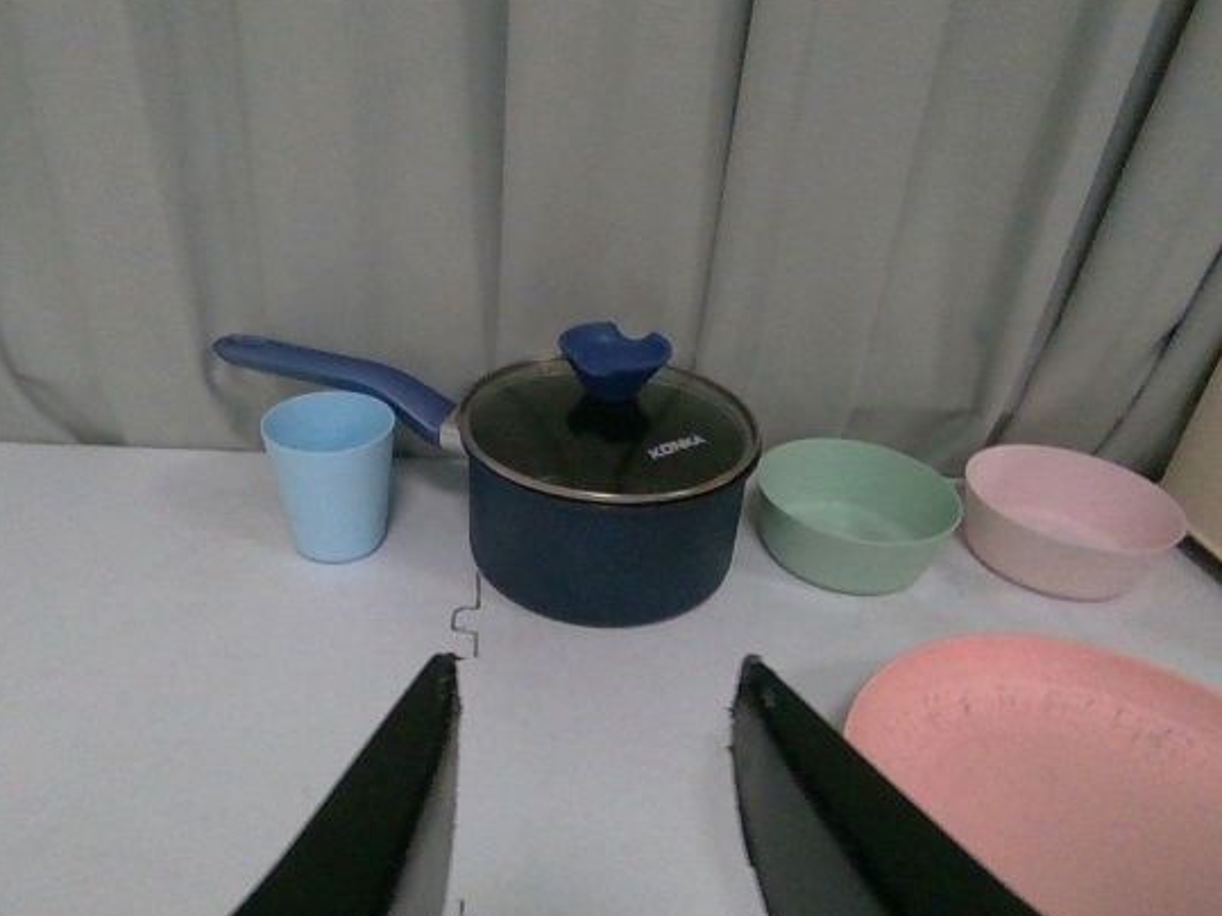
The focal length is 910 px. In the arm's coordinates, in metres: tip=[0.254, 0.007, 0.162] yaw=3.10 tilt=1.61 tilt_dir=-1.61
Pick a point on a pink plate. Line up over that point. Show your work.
Pink plate: pixel (1064, 785)
Spot straight below the gripper: below the picture
Error right in the picture ≈ 0.254 m
Error up in the picture ≈ 0.210 m
Picture right, in the arm's axes = (cos(yaw), sin(yaw)) = (cos(3.10), sin(3.10)) = (-0.999, 0.042)
Picture up, in the arm's axes = (-sin(yaw), cos(yaw)) = (-0.042, -0.999)
Move = error right * picture right + error up * picture up = 0.254 * (-0.999, 0.042) + 0.210 * (-0.042, -0.999) = (-0.263, -0.199) m
New position = tip + move = (0.254, 0.007) + (-0.263, -0.199) = (-0.009, -0.192) m
Distance to move = sqrt((-0.263)^2 + (-0.199)^2) = 0.330 m
Lined up before the move (within 0.02 m)? 0.330 >= 0.02, so no
